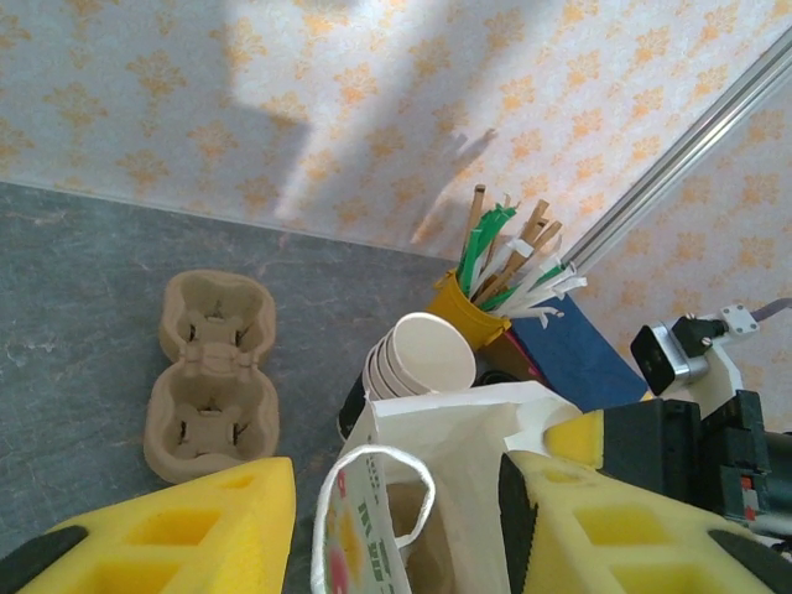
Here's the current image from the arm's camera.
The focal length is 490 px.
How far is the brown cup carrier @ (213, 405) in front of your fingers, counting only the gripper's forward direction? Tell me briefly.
That'd be 29 centimetres.
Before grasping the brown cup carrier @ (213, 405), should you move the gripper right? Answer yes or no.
no
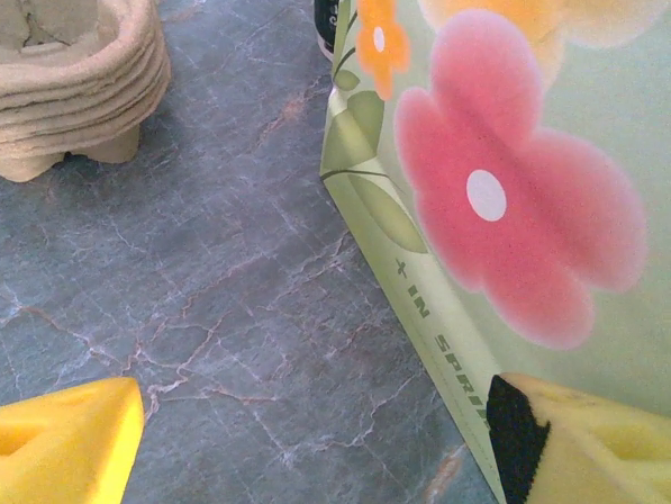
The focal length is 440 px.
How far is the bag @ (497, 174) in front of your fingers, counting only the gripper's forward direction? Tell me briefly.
That'd be 2 centimetres.
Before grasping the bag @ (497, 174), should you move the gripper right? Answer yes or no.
yes
